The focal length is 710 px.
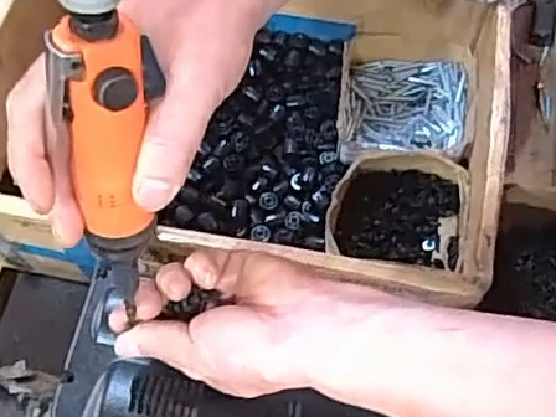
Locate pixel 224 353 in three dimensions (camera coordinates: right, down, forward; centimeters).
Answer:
(-3.2, 8.7, 42.6)

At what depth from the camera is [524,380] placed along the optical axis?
15.21 inches

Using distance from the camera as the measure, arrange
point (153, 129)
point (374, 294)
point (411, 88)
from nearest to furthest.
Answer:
point (153, 129)
point (374, 294)
point (411, 88)

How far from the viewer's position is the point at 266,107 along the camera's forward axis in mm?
834

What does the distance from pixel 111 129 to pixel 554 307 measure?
23.43 inches

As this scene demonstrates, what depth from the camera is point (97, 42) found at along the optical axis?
0.297m

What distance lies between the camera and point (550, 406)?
0.382m

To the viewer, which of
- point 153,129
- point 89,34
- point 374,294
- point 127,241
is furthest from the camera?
point 374,294

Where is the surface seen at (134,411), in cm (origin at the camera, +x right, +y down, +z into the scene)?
(-9.9, 14.0, 49.0)

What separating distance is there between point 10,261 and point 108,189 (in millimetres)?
486

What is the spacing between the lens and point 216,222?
2.560 ft

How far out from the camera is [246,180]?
814mm

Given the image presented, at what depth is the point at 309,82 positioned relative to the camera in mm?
834

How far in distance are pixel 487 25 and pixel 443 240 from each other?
0.232 m

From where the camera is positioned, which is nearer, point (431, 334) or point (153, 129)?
point (153, 129)

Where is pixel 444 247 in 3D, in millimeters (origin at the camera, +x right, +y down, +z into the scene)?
(171, 40, 728)

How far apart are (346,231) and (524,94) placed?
346 millimetres

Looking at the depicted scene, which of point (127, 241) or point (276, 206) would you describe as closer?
point (127, 241)

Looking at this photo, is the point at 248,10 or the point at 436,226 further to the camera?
the point at 436,226

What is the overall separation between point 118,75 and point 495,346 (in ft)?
0.818

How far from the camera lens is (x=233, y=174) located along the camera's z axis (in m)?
0.813

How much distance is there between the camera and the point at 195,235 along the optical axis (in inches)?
24.03

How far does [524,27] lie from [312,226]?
0.443m
